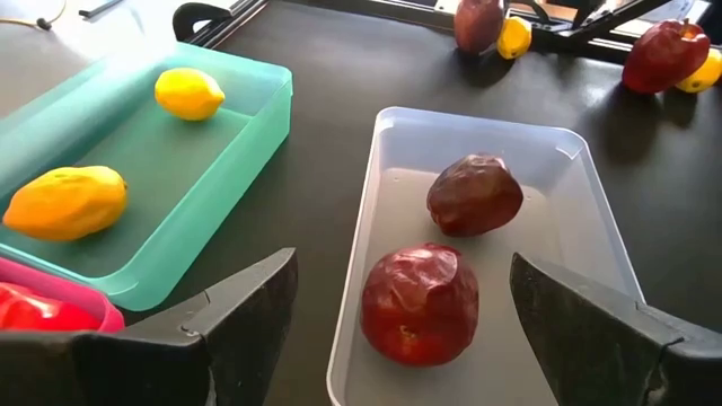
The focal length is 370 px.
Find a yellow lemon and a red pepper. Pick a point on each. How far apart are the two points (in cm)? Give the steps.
Yellow lemon: pixel (69, 204), depth ≈ 26.5 cm
Red pepper: pixel (31, 311), depth ≈ 18.9 cm
Gap across the image ≈ 7.1 cm
Depth gap = 26.5 - 18.9 = 7.6 cm
Total distance = √(gap across the image² + depth gap²) = √(7.1² + 7.6²) = 10.4 cm
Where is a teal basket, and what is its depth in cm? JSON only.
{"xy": [96, 123], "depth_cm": 36.3}
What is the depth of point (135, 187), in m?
0.334
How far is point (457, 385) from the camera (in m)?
0.243
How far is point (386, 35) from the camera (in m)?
0.544
